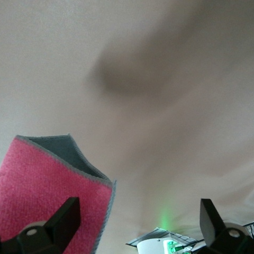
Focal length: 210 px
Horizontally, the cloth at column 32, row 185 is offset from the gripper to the left.
